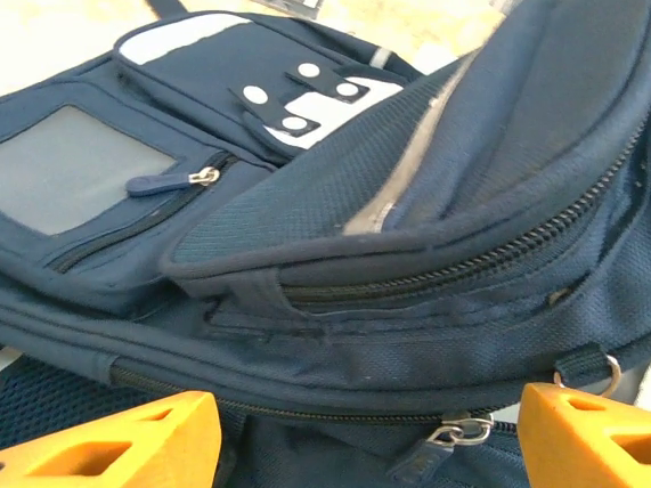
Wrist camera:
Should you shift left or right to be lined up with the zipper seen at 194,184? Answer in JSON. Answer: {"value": "left"}
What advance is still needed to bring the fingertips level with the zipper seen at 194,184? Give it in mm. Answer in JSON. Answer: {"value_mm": 151}
